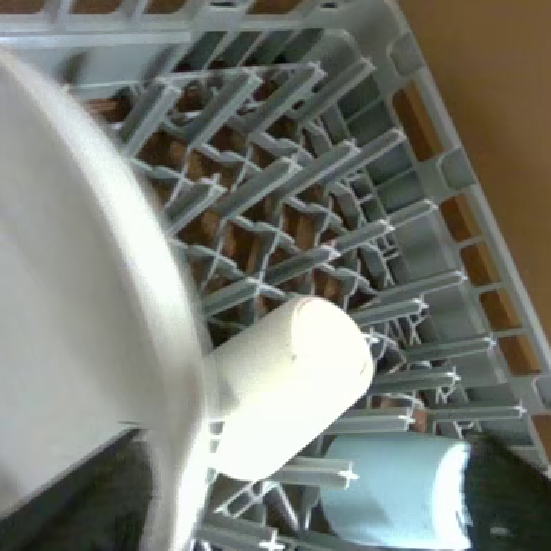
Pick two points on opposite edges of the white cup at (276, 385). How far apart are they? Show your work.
Actual span ≈ 6.5 cm
Edges: (235, 337), (317, 433)
Apparent span = √((317 − 235)² + (433 − 337)²) = 126 px
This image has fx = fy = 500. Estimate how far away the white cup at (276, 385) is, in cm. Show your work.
Distance from the camera = focal length × actual span ÷ apparent span = 500 × 6.5 ÷ 126 = 25.8 cm
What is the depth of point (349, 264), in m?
0.396
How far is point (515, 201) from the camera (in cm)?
50.7
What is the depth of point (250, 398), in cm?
24.6
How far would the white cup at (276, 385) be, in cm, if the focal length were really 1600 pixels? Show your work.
Distance from the camera = focal length × actual span ÷ apparent span = 1600 × 6.5 ÷ 126 = 82.5 cm
